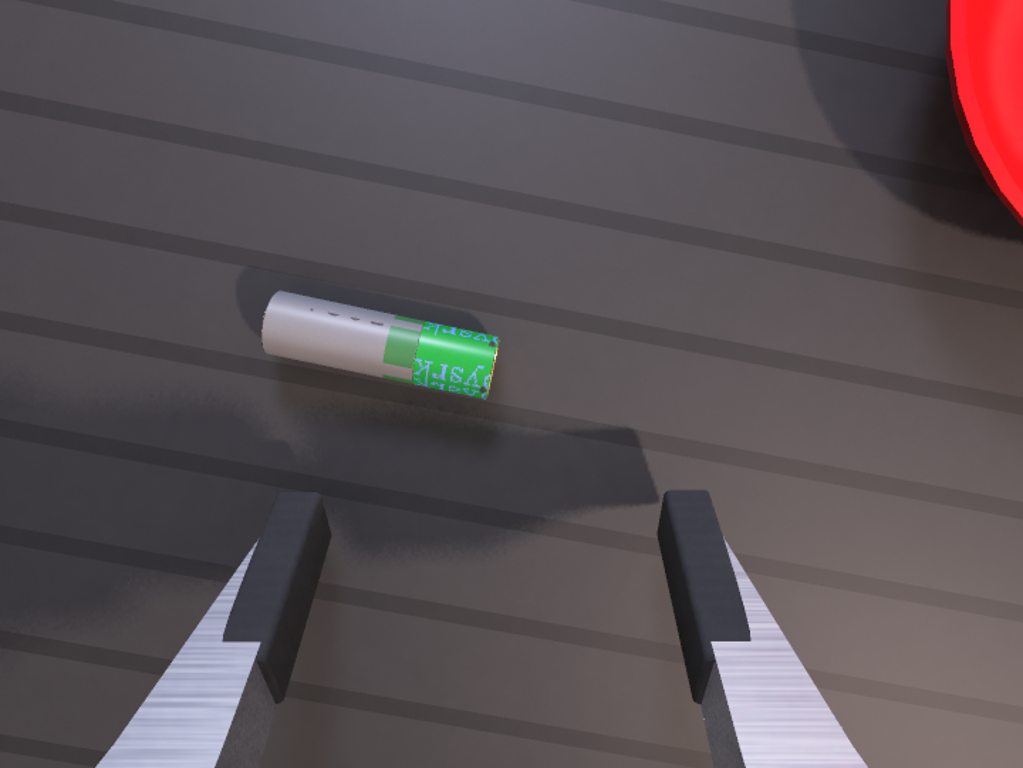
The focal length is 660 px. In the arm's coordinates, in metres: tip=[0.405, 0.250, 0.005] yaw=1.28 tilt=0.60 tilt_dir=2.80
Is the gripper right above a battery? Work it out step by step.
Battery: pixel (380, 344)
Where the gripper would land, going straight down: (493, 502)
Error right in the picture ≈ -0.024 m
Error up in the picture ≈ 0.037 m
Picture right, in the arm's axes = (cos(yaw), sin(yaw)) = (cos(1.28), sin(1.28)) = (0.287, 0.958)
Picture up, in the arm's axes = (-sin(yaw), cos(yaw)) = (-0.958, 0.287)
Move = error right × picture right + error up × picture up = -0.024 × (0.287, 0.958) + 0.037 × (-0.958, 0.287) = (-0.042, -0.012) m
Target = tip + move = (0.405, 0.250) + (-0.042, -0.012) = (0.363, 0.238) m
Distance to move = √((-0.042)² + (-0.012)²) = 0.044 m
Lined up (within 0.02 m)? 0.044 ≥ 0.02, so no
